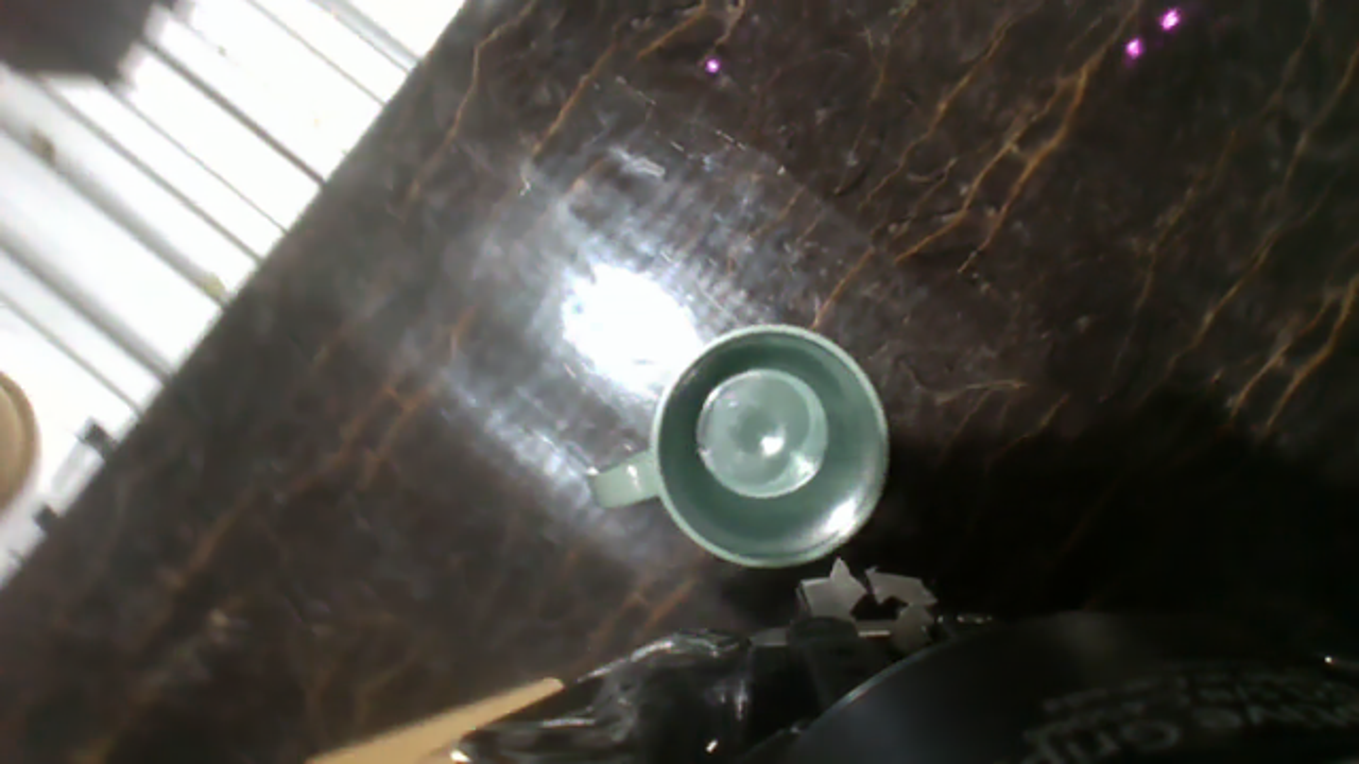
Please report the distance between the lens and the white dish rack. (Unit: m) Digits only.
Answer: 0.446
